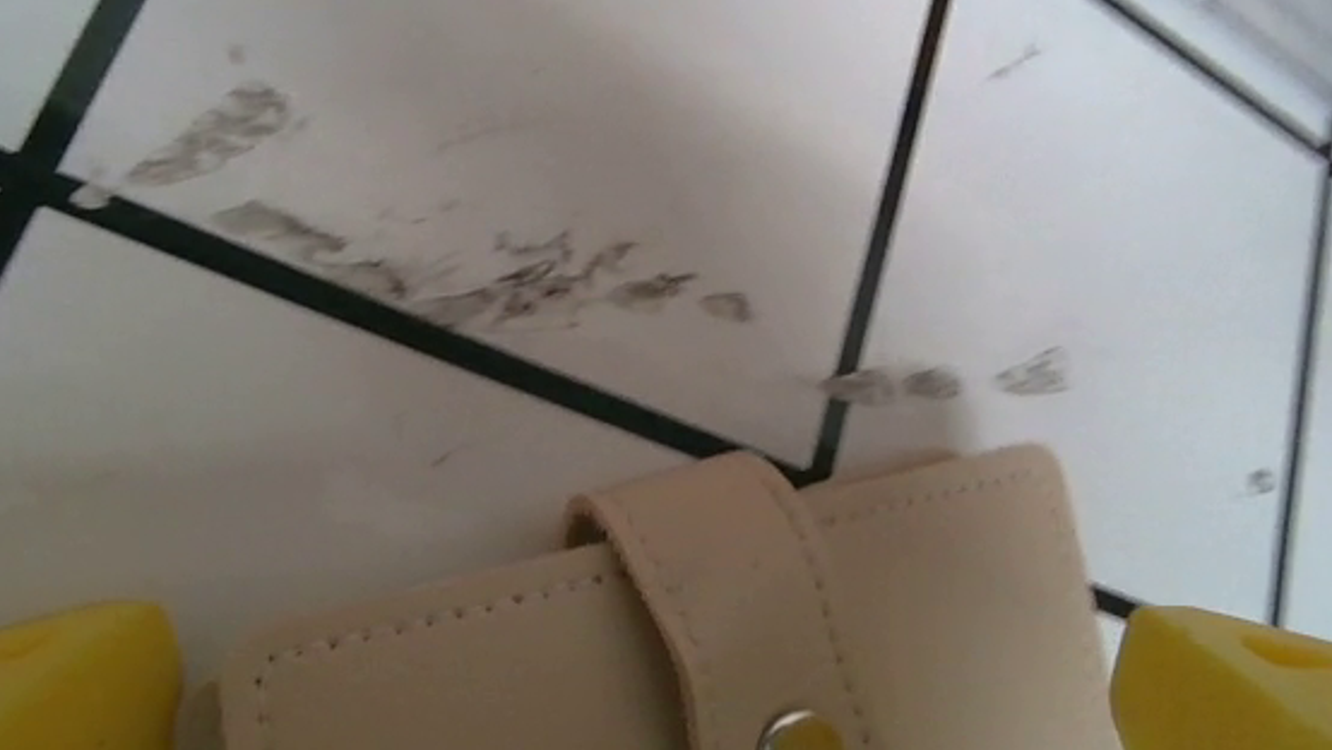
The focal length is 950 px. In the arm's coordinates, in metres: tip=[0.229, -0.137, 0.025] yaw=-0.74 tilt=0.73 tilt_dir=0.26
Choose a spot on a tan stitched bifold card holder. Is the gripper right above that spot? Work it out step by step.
Tan stitched bifold card holder: at (760, 676)
Spot straight below the gripper: (649, 650)
Offset right in the picture ~ 0.009 m
Offset up in the picture ~ -0.003 m
Picture right, in the arm's axes = (cos(yaw), sin(yaw)) = (cos(-0.74), sin(-0.74)) = (0.738, -0.674)
Picture up, in the arm's axes = (-sin(yaw), cos(yaw)) = (0.674, 0.738)
Move = offset right * picture right + offset up * picture up = 0.009 * (0.738, -0.674) + (-0.003) * (0.674, 0.738) = (0.005, -0.008) m
Target = tip + move = (0.229, -0.137) + (0.005, -0.008) = (0.234, -0.145) m
Length of the move = sqrt(0.005**2 + (-0.008)**2) = 0.009 m
Lined up (within 0.02 m)? 0.009 < 0.02, so yes
